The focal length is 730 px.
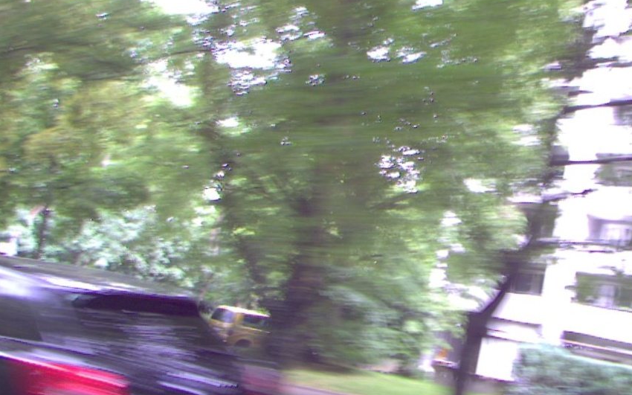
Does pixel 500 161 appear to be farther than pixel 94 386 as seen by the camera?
Yes

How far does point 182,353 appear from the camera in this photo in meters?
4.18

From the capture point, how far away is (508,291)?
345 inches

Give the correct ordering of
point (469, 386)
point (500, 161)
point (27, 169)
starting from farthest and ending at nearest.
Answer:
point (27, 169), point (469, 386), point (500, 161)

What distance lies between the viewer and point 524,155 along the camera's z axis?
24.3 ft

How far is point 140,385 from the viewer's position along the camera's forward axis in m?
3.74

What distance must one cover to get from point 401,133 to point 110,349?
281cm

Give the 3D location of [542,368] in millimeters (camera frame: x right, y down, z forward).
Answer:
(7297, 5257, 22567)

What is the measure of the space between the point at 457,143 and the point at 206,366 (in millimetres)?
4613

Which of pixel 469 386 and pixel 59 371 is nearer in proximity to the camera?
pixel 59 371

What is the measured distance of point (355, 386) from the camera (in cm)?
1551

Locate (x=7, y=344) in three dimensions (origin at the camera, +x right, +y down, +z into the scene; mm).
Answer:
(-1554, 740, 3969)

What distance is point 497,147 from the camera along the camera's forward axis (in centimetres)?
742

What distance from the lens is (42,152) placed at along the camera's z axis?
72.8ft

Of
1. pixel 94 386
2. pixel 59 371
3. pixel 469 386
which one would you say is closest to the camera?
pixel 59 371

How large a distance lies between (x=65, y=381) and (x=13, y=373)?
22cm

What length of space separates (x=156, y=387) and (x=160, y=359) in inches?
7.7

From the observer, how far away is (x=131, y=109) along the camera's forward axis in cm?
2324

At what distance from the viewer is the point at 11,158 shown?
1028 inches

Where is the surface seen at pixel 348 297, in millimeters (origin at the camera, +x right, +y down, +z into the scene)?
(818, 2352, 18123)

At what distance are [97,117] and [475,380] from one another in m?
16.7

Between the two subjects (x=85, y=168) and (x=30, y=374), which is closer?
(x=30, y=374)

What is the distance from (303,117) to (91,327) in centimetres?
381
